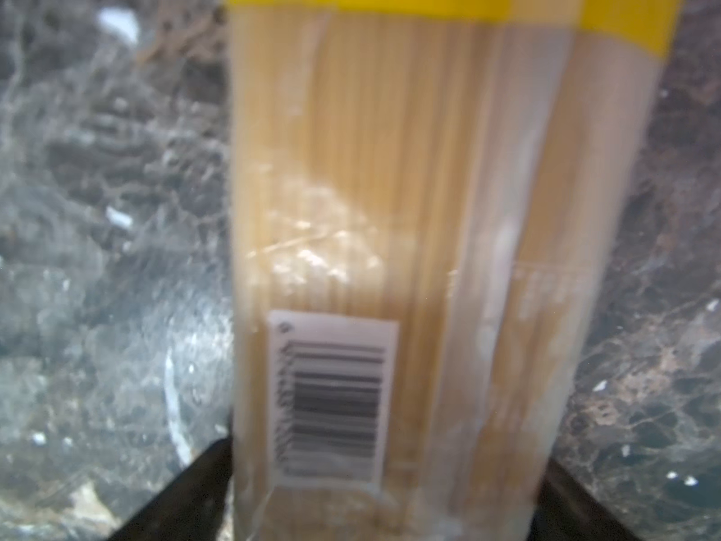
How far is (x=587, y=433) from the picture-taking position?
95 millimetres

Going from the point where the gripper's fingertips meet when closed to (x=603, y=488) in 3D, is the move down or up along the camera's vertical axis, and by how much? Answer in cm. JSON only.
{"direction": "down", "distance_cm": 1.7}

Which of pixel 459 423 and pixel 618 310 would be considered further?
pixel 618 310

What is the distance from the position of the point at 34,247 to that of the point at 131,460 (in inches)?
2.55

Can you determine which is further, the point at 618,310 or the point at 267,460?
the point at 618,310

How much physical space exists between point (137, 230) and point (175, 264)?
0.039ft

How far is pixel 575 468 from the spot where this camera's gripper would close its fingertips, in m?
0.070

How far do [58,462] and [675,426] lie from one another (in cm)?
19.9

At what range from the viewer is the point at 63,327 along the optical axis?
0.283 feet

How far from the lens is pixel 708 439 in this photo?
0.096 metres

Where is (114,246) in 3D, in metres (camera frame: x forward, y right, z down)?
(0.081, -0.064, -0.006)

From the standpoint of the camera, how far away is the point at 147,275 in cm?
8.3

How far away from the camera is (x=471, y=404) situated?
62 millimetres

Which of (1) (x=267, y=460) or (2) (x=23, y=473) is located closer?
(1) (x=267, y=460)

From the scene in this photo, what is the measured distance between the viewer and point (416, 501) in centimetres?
6.7

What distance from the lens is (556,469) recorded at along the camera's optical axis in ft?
0.243

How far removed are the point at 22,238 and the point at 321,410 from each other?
0.088 metres

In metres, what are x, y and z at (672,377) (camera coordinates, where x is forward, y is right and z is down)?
(0.091, 0.098, 0.031)

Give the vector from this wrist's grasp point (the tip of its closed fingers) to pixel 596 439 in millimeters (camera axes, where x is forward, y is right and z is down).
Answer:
(2, 74, -1)

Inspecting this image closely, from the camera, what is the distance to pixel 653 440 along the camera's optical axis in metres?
0.096

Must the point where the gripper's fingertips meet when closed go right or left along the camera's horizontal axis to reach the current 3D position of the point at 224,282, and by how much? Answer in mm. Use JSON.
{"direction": "left", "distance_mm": 40}

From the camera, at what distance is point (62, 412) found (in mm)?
93

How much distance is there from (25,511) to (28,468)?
0.69 inches

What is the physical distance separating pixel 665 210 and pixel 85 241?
153 millimetres

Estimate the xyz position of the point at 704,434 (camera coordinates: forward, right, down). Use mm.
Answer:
(96, 115, 51)
